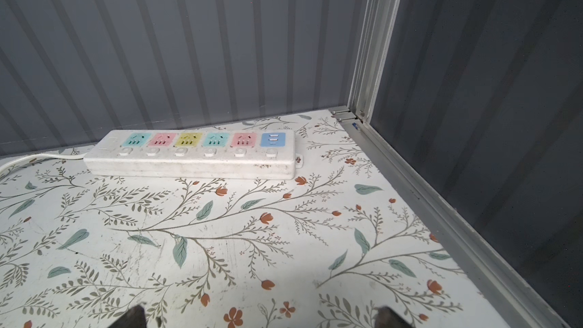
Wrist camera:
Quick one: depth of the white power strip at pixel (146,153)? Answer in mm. 323 millimeters
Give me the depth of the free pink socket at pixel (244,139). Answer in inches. 13.2 inches
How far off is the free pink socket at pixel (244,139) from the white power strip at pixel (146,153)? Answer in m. 0.138 meters
